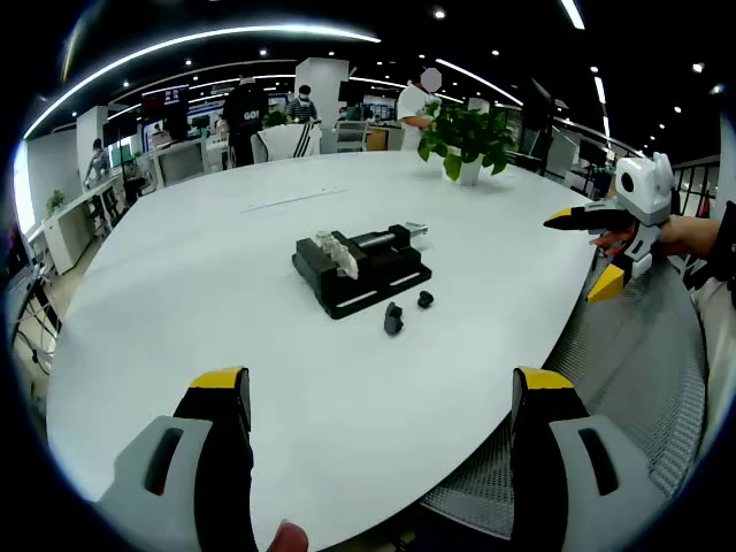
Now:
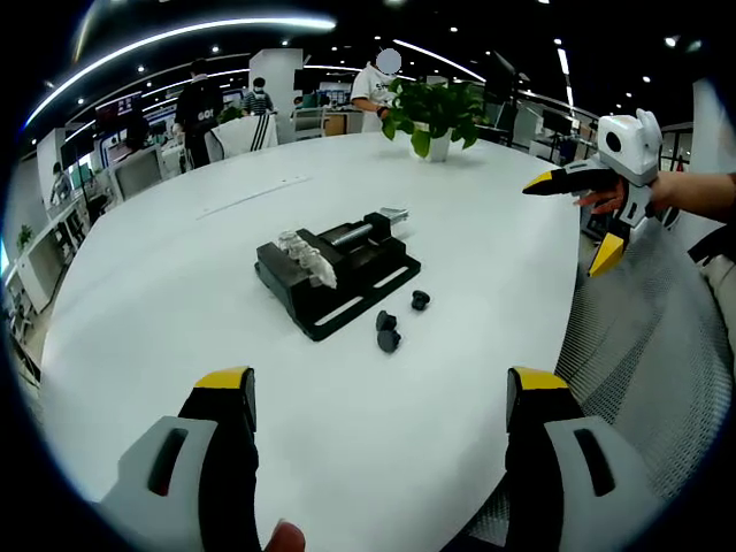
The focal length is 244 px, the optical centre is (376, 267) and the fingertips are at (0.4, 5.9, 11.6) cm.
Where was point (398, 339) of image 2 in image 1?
[401, 326]
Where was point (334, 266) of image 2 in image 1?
[358, 261]
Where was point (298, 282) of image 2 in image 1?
[327, 269]
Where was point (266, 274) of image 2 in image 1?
[301, 263]
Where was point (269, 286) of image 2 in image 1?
[302, 273]
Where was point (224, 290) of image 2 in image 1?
[262, 273]
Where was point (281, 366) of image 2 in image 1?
[302, 340]
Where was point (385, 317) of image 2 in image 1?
[393, 308]
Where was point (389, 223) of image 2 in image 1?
[409, 235]
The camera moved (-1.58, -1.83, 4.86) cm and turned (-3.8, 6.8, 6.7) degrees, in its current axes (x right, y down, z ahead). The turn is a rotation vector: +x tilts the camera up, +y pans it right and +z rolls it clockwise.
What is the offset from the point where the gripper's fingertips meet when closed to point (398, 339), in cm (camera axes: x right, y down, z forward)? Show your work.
In image 1: (401, 326)
Lens distortion: small
With the camera's turn undone = (401, 326) rotated by (3.8, -6.8, -6.7) degrees = (378, 307)
Disparity in y = 307 - 339 = -32 px
Pixels from centre = 307 - 267 = 40 px
Depth = (focal length × move down - pixels from centre × move ahead) / disparity = (244 × (-1.83) - 40 × 4.86) / (-32) = (-446.52 - 194.4) / (-32) = -640.92 / (-32) = 20.0 cm
Right of the camera ≈ 1.9 cm
Down from the camera ≈ 6.2 cm
Offset = (right, down, depth) - fingertips = (1.9, 6.2, 20.0) - (0.4, 5.9, 11.6) = (1.5, 0.3, 8.4) cm
Between the fingers? no
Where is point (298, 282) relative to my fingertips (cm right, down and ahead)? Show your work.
In image 1: (327, 269)
Lens distortion: small
With the camera's turn undone = (327, 269) rotated by (3.8, -6.8, -6.7) degrees = (296, 260)
Disparity in y = 260 - 282 = -22 px
Pixels from centre = 260 - 267 = -7 px
Depth = (focal length × move down - pixels from centre × move ahead) / disparity = (244 × (-1.83) - (-7) × 4.86) / (-22) = (-446.52 - (-34.02)) / (-22) = -412.5 / (-22) = 18.8 cm
Right of the camera ≈ -6.3 cm
Down from the camera ≈ 1.2 cm
Offset = (right, down, depth) - fingertips = (-6.3, 1.2, 18.8) - (0.4, 5.9, 11.6) = (-6.7, -4.7, 7.2) cm
Between the fingers? no
